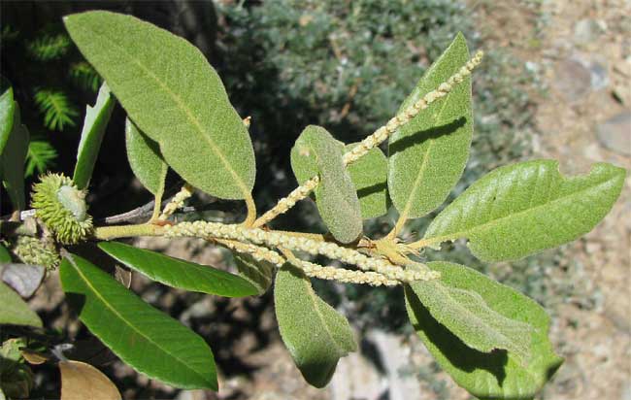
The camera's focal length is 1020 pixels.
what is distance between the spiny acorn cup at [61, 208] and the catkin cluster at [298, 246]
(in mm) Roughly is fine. Roughly 78 millimeters in a straight line.
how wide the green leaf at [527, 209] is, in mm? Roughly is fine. It measures about 31 millimeters.
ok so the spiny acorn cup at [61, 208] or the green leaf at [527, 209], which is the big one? I'd go with the green leaf.
